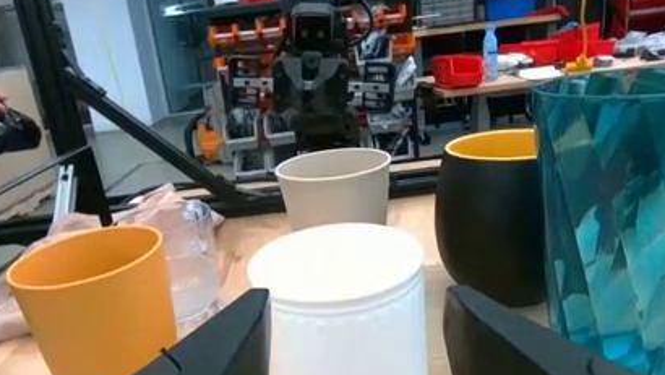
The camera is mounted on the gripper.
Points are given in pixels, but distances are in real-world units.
how far apart the point at (2, 54) and the point at (172, 25)

59.0 inches

How far does the camera sit from the point at (172, 25)?

195.9 inches

I want to know how far the point at (124, 318) is from the camera.

9.8 inches

